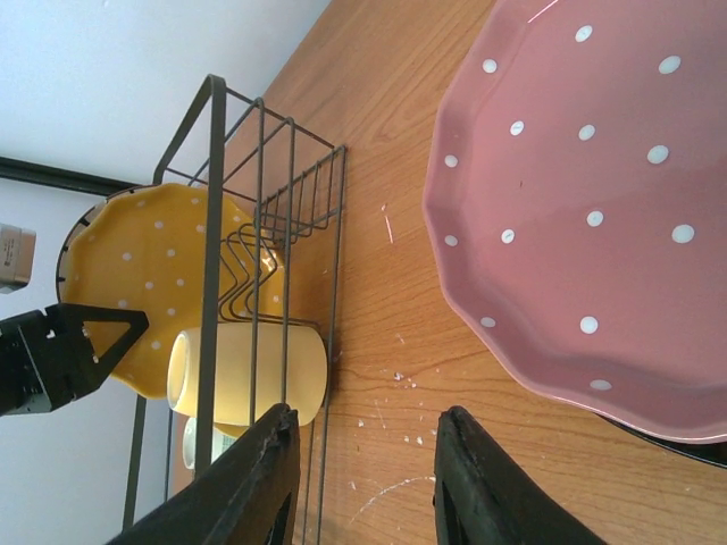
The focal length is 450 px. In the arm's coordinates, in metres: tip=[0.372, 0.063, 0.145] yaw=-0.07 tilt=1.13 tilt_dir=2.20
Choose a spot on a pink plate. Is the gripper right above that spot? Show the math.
Pink plate: pixel (576, 192)
Where the gripper would land: (593, 411)
Error right in the picture ≈ -0.001 m
Error up in the picture ≈ 0.083 m
Picture right, in the arm's axes = (cos(yaw), sin(yaw)) = (cos(-0.07), sin(-0.07)) = (0.998, -0.070)
Picture up, in the arm's axes = (-sin(yaw), cos(yaw)) = (0.070, 0.998)
Move = error right · picture right + error up · picture up = -0.001 · (0.998, -0.070) + 0.083 · (0.070, 0.998) = (0.005, 0.083) m
New position = tip + move = (0.372, 0.063) + (0.005, 0.083) = (0.377, 0.146) m
Length of the move = √(0.005² + 0.083²) = 0.083 m
Lined up (within 0.02 m)? 0.083 ≥ 0.02, so no
